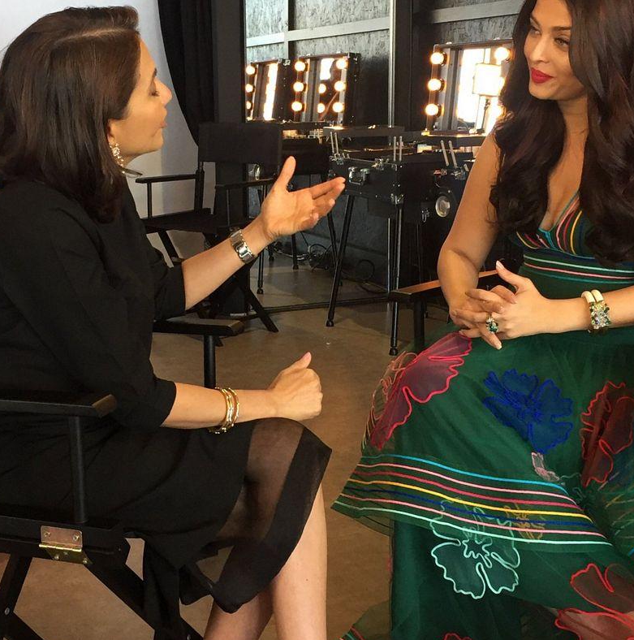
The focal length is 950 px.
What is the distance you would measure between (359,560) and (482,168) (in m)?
1.00

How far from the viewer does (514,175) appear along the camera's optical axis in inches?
78.7

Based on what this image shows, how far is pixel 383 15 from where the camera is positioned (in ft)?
17.0

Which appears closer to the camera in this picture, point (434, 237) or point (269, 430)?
point (269, 430)

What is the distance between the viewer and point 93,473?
144cm

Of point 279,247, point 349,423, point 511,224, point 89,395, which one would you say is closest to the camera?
point 89,395

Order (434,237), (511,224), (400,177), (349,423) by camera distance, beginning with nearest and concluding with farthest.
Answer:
(511,224) < (349,423) < (400,177) < (434,237)

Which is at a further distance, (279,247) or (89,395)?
(279,247)

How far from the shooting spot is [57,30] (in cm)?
145

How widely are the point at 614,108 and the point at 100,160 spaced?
0.98m

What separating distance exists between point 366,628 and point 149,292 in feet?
2.64

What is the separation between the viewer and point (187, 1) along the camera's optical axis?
4.94 metres

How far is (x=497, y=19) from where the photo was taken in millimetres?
4482

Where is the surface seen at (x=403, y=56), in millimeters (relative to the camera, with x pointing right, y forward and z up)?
(471, 5103, 1429)

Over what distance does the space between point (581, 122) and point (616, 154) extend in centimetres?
18

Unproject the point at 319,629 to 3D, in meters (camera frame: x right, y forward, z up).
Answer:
(0.00, 1.48, -0.48)

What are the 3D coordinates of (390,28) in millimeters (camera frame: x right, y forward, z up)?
(399, 5081, 1573)

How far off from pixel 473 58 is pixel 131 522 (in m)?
3.67

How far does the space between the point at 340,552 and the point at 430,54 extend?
3281 millimetres

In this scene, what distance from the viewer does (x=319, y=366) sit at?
3.95m

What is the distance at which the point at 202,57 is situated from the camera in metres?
4.90

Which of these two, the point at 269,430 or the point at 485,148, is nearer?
the point at 269,430

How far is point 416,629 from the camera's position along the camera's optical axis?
68.5 inches
